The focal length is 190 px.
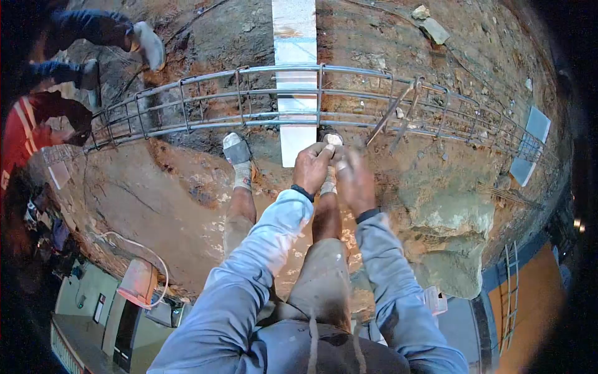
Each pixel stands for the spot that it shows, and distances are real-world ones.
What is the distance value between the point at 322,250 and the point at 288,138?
351mm

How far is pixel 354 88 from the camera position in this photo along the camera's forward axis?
0.605m

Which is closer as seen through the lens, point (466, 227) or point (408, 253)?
point (466, 227)

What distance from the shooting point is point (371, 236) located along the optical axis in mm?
333

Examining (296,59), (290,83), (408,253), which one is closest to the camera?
(296,59)

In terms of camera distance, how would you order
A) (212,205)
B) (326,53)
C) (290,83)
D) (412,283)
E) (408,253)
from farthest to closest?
(408,253), (212,205), (326,53), (290,83), (412,283)

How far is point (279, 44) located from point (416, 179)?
83.1cm

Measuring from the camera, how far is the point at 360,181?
35.6cm

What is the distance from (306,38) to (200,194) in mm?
906

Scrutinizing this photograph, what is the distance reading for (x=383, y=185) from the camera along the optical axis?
0.851m

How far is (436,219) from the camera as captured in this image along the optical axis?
79.9 centimetres

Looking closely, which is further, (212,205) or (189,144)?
(212,205)

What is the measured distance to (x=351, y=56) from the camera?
0.537 meters

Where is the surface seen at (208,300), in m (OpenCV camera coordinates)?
(-0.121, 0.167, 0.215)

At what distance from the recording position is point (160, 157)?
0.839 m

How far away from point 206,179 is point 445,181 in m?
1.257

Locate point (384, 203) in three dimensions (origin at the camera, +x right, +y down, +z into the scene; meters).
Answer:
(0.457, 0.106, 0.886)

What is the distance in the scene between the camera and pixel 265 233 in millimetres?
315

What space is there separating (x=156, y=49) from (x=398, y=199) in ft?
4.279

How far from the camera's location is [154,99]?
651 millimetres

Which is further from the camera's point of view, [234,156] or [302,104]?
[234,156]

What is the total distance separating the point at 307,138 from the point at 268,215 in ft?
0.887

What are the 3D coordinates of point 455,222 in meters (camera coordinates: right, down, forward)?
(0.881, 0.221, 0.753)
